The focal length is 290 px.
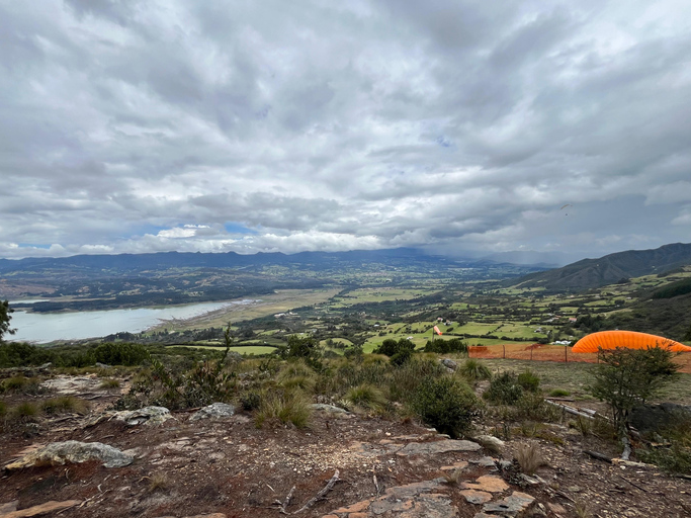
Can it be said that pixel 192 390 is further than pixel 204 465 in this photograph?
Yes

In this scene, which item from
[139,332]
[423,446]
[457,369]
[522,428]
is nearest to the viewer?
[423,446]

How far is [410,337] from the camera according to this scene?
51.3 meters

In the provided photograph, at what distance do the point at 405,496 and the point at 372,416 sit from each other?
11.0 feet

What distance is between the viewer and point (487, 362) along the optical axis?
1574 centimetres

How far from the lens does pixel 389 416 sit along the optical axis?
6664mm

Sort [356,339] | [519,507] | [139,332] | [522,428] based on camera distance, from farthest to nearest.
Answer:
[139,332] → [356,339] → [522,428] → [519,507]

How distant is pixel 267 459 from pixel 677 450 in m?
6.58

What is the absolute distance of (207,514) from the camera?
10.2 ft

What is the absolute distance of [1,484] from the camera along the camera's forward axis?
360cm

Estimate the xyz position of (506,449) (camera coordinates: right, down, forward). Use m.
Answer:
(2.80, 3.37, 5.20)

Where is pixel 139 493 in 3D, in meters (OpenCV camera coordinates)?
(-2.54, 2.90, 3.48)

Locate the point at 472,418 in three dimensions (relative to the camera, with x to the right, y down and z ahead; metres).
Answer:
(2.71, 3.46, 6.36)

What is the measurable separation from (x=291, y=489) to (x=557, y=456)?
4.60 m

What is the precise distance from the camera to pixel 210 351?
30726mm

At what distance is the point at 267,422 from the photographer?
5568 mm

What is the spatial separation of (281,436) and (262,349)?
42849 millimetres

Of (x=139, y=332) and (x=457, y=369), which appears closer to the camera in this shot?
(x=457, y=369)

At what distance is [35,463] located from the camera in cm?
388

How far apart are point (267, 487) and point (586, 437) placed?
642 cm

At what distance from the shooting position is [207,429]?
17.6 feet

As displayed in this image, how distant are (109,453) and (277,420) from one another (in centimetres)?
261
